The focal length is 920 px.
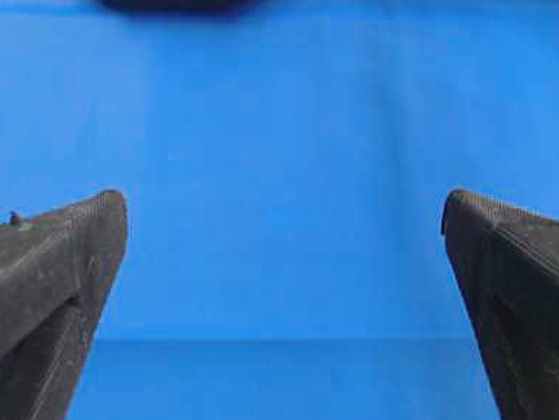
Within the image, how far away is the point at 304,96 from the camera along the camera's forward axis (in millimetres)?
569

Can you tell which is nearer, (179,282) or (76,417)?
(76,417)

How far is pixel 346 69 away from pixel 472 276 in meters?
0.450

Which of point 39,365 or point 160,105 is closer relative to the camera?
point 39,365

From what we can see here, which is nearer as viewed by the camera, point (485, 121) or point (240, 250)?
point (240, 250)

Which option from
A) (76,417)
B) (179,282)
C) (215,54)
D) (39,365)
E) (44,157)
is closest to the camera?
(39,365)

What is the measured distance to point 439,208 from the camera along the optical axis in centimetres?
52.0

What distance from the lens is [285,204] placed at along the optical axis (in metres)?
0.513

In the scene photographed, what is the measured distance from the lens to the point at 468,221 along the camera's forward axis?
5.91 inches

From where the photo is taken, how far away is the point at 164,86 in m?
0.565

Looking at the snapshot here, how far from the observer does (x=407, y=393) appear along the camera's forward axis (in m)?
0.444

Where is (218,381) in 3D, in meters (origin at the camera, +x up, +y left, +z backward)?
(-0.081, 0.029, -0.440)

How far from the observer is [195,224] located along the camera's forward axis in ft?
1.635

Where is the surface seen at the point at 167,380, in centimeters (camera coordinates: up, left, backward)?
(-8.0, 5.3, -43.8)

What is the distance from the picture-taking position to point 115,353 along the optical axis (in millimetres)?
445

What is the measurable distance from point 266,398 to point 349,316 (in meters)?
0.063

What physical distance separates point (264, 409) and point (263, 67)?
0.237 m

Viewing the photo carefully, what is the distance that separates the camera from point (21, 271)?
0.390ft

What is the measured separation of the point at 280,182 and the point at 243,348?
110mm

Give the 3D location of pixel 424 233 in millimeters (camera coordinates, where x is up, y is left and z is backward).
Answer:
(-13, -79, -507)

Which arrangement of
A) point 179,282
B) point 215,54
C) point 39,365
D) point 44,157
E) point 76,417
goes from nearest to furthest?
point 39,365 < point 76,417 < point 179,282 < point 44,157 < point 215,54

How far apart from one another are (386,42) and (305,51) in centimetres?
5.7

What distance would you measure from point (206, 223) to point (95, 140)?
8.8cm
